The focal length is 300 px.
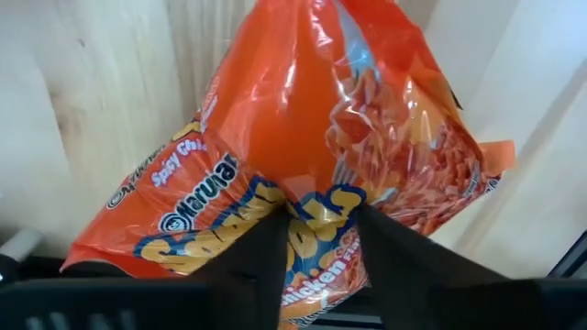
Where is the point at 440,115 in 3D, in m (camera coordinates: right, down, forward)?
(0.040, -0.014, 0.082)

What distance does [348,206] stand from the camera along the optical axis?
0.09 m

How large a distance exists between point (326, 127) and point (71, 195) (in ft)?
0.43

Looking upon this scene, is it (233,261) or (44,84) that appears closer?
(233,261)

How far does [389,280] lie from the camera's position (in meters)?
0.08

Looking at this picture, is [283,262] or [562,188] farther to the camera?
[562,188]

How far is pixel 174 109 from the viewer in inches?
4.56

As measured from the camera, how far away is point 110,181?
0.438 feet

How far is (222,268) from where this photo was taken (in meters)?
0.06

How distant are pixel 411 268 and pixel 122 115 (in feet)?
0.38

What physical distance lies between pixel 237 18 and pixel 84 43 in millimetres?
55

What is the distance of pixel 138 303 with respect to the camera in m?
0.04

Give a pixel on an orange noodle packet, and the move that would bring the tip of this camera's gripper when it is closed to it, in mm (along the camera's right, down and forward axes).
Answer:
(303, 146), offset (-8, -25, -33)

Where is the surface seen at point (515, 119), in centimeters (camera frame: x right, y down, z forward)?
(8.9, -2.0, 11.9)

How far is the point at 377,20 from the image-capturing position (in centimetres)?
7.0

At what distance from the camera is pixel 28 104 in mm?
114

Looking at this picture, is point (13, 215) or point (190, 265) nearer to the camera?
point (190, 265)

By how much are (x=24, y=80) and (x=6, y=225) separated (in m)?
0.08
